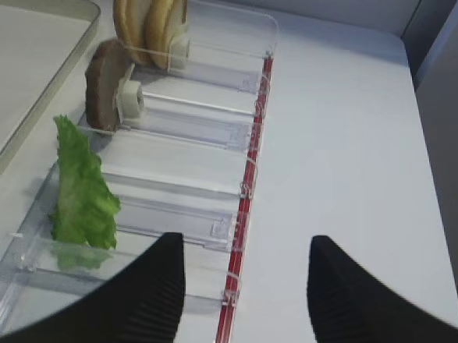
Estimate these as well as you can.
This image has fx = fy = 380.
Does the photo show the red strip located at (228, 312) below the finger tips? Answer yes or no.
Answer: Yes.
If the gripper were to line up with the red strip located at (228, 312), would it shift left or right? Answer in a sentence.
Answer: The red strip located at (228, 312) is positioned to the gripper's left.
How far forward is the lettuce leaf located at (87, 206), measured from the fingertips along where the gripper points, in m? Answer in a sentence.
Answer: Measured along the approach axis, the fingertips are short of the lettuce leaf located at (87, 206) by 0.143 metres.
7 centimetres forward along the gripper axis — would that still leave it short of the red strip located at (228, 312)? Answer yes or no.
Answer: Yes
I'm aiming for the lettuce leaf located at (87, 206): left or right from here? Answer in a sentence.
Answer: With respect to the fingers, the lettuce leaf located at (87, 206) is located on the left.
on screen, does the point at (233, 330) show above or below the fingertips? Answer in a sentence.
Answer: In the frame, the point at (233, 330) is below the fingertips.
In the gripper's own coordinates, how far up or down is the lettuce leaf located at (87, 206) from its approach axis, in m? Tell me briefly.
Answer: You'd move 0.054 metres down.
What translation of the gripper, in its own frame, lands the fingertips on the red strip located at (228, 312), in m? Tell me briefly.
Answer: Move 0.018 metres left, 0.147 metres down and 0.140 metres forward.
